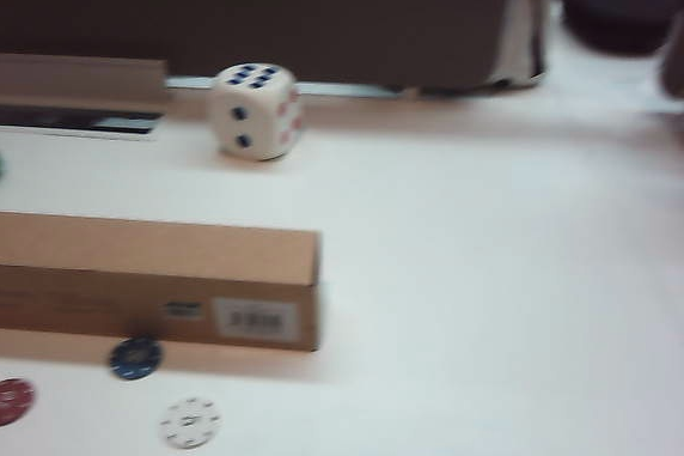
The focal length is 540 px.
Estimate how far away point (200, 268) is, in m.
0.381
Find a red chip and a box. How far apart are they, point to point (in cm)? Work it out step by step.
Red chip: pixel (7, 399), depth ≈ 37.9 cm
Box: pixel (175, 281), depth ≈ 37.9 cm
Gap in the image plane ≈ 14.1 cm
Depth gap = 37.9 − 37.9 = 0.0 cm
Total distance = √(gap in the image plane² + depth gap²) = √(14.1² + 0.0²) = 14.1 cm
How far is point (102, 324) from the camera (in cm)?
41.5
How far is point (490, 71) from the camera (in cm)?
69.4
